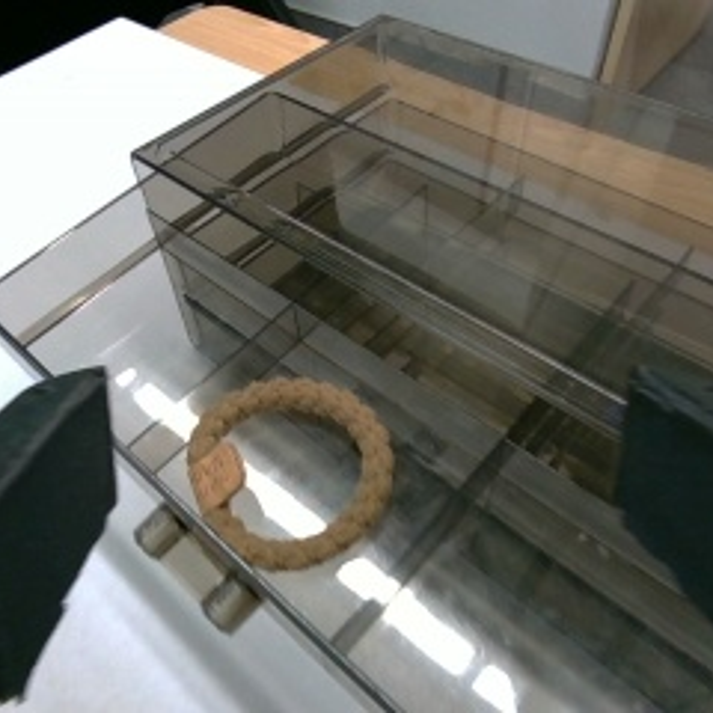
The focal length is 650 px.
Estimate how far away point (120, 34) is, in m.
0.522
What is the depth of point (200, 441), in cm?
17.1
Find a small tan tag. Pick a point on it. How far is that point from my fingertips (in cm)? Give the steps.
Where the fingertips would meet: pixel (358, 405), depth ≈ 11.2 cm
Small tan tag: pixel (215, 470), depth ≈ 16.5 cm
Ahead = object depth − fingertip depth = 16.5 − 11.2 = 5.3 cm
Right of the fingertips ≈ -3.2 cm
Down from the fingertips ≈ 2.1 cm
Total distance = √(ahead² + right² + down²) = √(5.3² + (-3.2)² + 2.1²) = 6.5 cm
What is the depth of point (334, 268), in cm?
17.2
